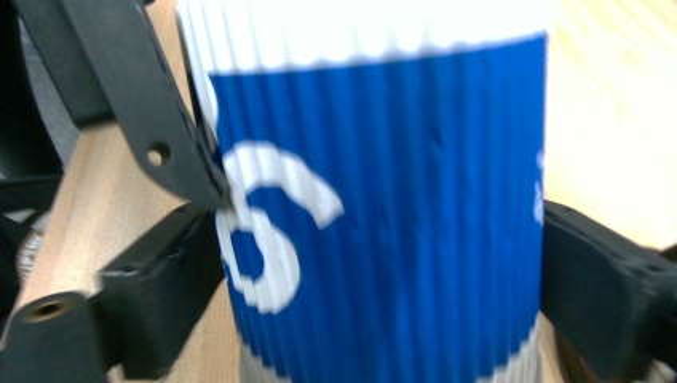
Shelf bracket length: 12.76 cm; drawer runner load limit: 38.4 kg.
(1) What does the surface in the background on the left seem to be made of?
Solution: Light wood
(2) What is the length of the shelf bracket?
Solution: 12.76 cm
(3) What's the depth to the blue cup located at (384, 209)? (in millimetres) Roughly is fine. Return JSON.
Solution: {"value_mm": 50}
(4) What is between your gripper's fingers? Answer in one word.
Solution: Cup
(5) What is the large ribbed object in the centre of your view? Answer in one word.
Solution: Cup
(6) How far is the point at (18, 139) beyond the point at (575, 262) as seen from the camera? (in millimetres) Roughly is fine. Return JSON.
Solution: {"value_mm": 287}
